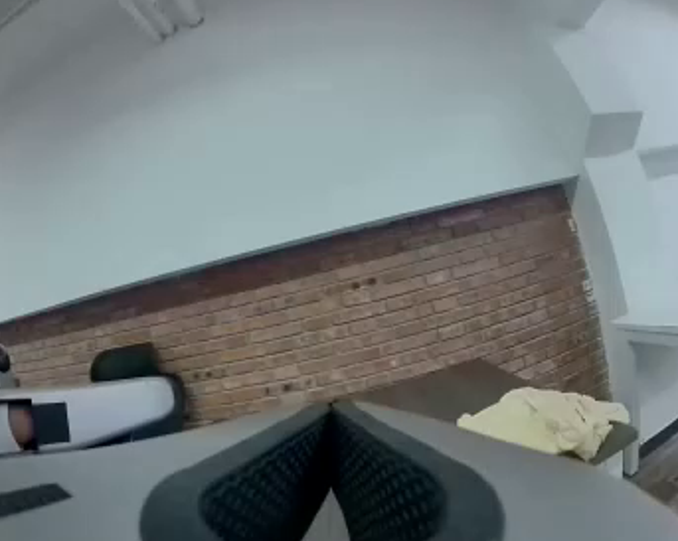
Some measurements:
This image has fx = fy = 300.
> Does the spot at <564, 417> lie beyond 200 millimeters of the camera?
yep
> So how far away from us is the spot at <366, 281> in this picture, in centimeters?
123.0 centimeters or so.
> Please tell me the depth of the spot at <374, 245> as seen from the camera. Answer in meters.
Depth: 1.243 meters.
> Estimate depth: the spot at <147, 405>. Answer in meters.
Its depth is about 0.132 meters.
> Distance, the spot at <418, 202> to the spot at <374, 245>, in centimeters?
Just about 25.5 centimeters.
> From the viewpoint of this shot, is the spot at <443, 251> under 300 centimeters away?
yep
